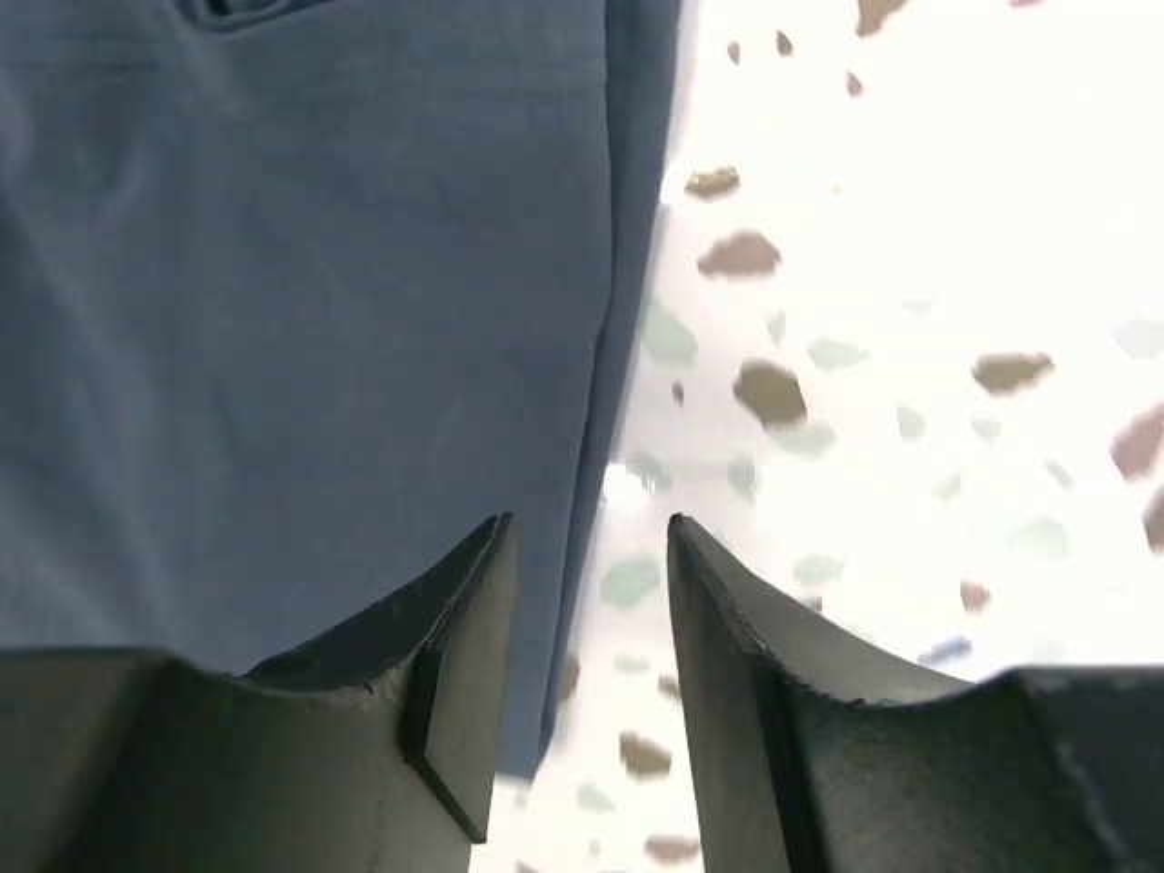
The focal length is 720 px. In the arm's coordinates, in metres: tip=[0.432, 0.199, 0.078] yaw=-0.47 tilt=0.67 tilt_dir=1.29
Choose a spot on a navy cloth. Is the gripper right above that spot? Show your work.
Navy cloth: at (324, 244)
Spot straight below the gripper: (621, 464)
Error right in the picture ≈ -0.083 m
Error up in the picture ≈ 0.062 m
Picture right, in the arm's axes = (cos(yaw), sin(yaw)) = (cos(-0.47), sin(-0.47)) = (0.892, -0.453)
Picture up, in the arm's axes = (-sin(yaw), cos(yaw)) = (0.453, 0.892)
Move = error right * picture right + error up * picture up = -0.083 * (0.892, -0.453) + 0.062 * (0.453, 0.892) = (-0.046, 0.093) m
Target = tip + move = (0.432, 0.199) + (-0.046, 0.093) = (0.386, 0.292) m
Distance to move = sqrt((-0.046)^2 + 0.093^2) = 0.104 m
Lined up (within 0.02 m)? 0.104 >= 0.02, so no
